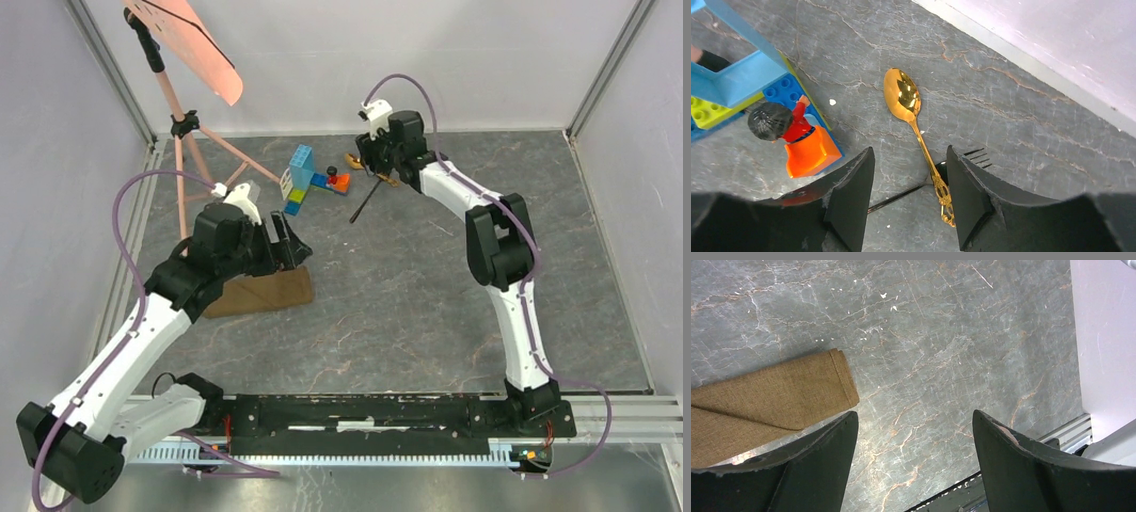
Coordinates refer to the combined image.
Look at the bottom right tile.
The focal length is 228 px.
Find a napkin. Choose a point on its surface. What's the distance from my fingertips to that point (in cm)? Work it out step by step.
Where the fingertips would meet: pixel (914, 415), depth ≈ 14.9 cm
Napkin: pixel (770, 396), depth ≈ 25.9 cm
Forward = object depth - fingertip depth = 25.9 - 14.9 = 11.0 cm
Right of the fingertips ≈ -16.7 cm
Down from the fingertips ≈ -0.7 cm
Distance = sqrt(forward^2 + right^2 + down^2) = sqrt(11.0^2 + (-16.7)^2 + (-0.7)^2) = 20.0 cm
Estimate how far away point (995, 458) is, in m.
0.105
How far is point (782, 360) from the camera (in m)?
0.283
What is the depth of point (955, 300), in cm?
42.6
